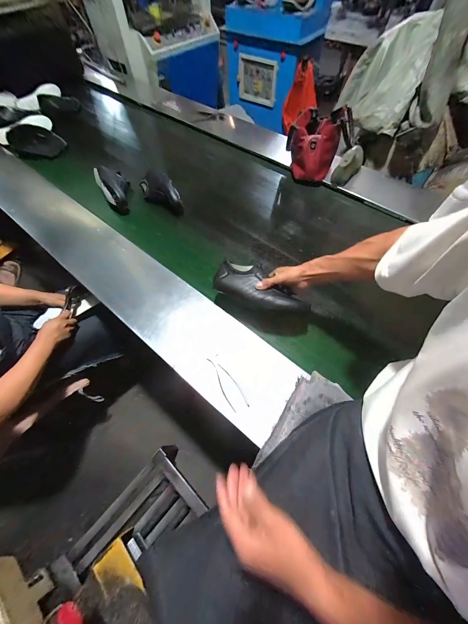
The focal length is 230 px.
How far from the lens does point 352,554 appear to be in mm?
316

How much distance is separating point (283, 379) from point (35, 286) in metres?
1.967

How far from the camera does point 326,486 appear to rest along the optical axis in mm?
380

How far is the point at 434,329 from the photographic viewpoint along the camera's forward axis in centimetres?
28.4

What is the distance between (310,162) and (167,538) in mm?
1548

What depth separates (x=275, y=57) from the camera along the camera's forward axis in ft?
5.649

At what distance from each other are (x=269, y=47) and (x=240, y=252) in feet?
6.270

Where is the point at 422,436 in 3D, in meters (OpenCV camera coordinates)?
(0.225, 0.149, 0.280)

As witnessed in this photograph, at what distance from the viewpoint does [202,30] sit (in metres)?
1.657

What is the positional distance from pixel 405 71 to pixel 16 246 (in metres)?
2.525

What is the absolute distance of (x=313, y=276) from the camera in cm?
57.7

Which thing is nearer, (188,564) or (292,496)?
(292,496)

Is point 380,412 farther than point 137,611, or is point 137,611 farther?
point 137,611

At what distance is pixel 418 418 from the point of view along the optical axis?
27.9 cm

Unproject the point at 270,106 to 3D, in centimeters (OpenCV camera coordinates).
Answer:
(31.8, -180.0, 204.7)

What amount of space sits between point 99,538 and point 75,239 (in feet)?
3.504

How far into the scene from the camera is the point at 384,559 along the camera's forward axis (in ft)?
1.004

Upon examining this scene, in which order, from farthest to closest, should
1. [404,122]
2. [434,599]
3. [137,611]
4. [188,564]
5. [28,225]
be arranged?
1. [404,122]
2. [28,225]
3. [188,564]
4. [137,611]
5. [434,599]

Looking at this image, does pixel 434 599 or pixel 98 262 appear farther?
pixel 98 262

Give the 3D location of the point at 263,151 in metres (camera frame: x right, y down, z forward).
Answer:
(0.167, -0.921, 1.344)

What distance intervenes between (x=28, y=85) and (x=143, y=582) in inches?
94.58

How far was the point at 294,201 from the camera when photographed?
1022 millimetres

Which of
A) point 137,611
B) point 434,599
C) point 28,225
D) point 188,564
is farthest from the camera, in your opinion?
point 28,225
